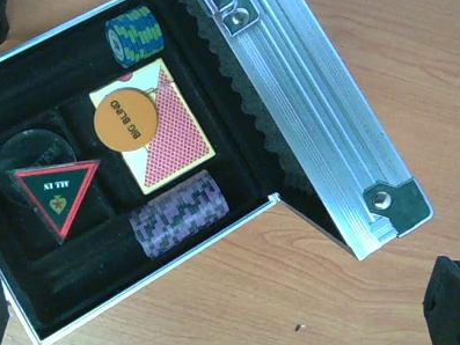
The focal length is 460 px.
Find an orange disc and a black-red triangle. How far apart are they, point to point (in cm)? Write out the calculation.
Orange disc: at (124, 120), depth ≈ 35.3 cm
Black-red triangle: at (58, 186), depth ≈ 34.9 cm
Difference across the image ≈ 7.1 cm
Depth difference = 35.3 - 34.9 = 0.4 cm
Distance = √(difference across the image² + depth difference²) = √(7.1² + 0.4²) = 7.1 cm
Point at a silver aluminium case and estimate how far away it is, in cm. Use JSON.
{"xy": [297, 66], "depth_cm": 15.5}
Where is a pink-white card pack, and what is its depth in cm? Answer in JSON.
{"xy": [176, 134], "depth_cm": 36.1}
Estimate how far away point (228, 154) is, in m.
0.36
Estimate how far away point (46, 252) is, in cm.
34.4
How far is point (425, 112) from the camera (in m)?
0.42
